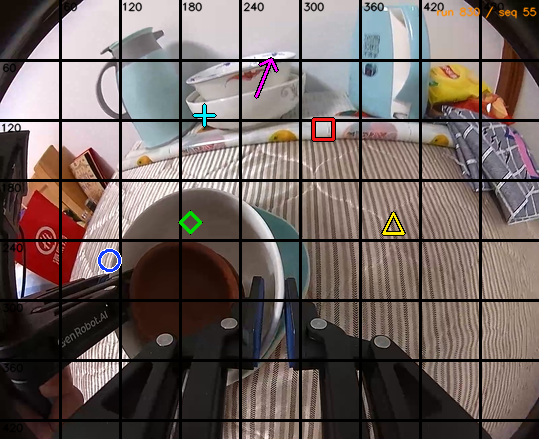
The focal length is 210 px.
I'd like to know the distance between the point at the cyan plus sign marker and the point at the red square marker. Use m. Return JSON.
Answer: {"answer_m": 0.168}
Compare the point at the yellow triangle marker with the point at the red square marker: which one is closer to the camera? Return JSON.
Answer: {"answer": "point at the yellow triangle marker"}
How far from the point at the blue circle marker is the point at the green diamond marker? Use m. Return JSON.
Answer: {"answer_m": 0.199}
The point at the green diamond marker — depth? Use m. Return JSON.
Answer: {"answer_m": 0.139}
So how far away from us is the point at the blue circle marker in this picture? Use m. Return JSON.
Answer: {"answer_m": 0.224}
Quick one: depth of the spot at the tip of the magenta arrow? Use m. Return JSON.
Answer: {"answer_m": 0.286}
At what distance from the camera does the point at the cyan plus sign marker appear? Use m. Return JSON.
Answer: {"answer_m": 0.251}
